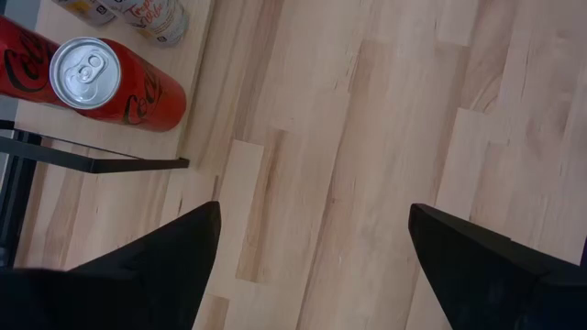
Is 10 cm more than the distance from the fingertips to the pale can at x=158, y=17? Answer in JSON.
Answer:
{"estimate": false}
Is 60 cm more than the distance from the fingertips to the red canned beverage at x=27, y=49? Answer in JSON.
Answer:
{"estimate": true}
